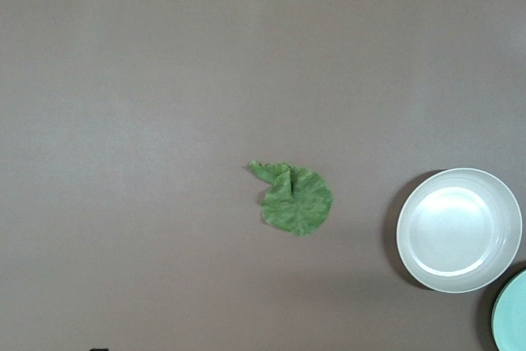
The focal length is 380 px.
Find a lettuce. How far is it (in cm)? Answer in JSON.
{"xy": [296, 198], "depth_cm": 59.2}
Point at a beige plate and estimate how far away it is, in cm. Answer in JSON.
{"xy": [458, 230], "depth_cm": 60.0}
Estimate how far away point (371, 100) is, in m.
0.583
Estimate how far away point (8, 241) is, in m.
0.606
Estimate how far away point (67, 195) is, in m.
0.598
